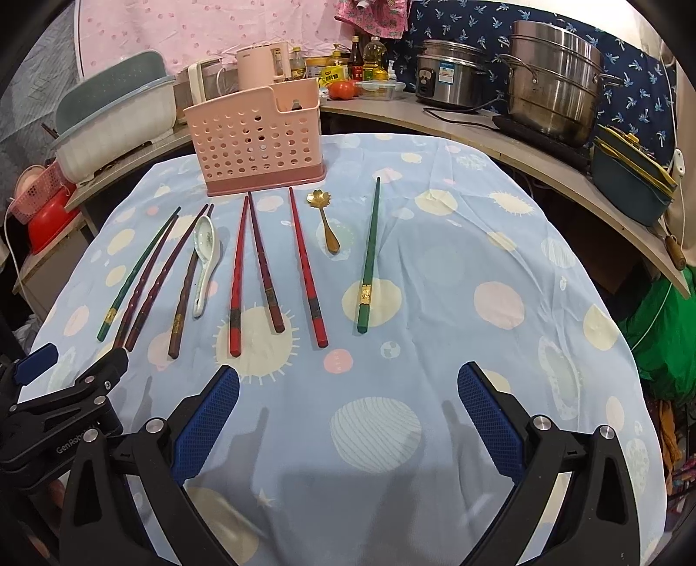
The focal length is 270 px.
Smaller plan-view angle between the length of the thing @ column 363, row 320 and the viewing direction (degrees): 10°
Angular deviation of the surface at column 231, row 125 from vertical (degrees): 0°
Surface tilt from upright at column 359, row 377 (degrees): 90°
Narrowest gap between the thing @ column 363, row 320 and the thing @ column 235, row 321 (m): 0.085 metres
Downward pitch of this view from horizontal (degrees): 46°
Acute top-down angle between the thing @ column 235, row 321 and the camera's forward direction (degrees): 9°
